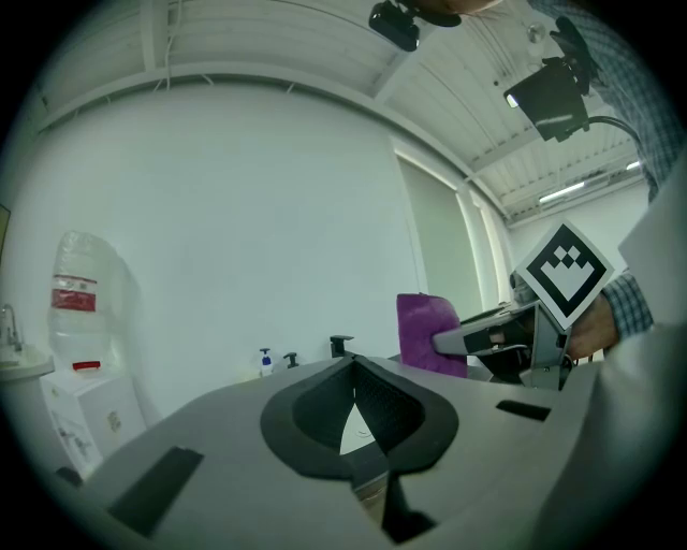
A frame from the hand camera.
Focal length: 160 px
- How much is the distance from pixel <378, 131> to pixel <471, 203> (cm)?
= 177.6
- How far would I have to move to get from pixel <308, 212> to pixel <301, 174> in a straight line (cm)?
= 23.6
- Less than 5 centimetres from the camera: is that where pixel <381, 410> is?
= no
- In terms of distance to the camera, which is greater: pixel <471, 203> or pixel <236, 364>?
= pixel <471, 203>
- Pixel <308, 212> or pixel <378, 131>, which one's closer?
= pixel <308, 212>
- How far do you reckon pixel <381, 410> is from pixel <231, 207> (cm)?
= 82.7
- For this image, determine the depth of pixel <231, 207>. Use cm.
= 59.7
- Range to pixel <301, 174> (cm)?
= 77.1
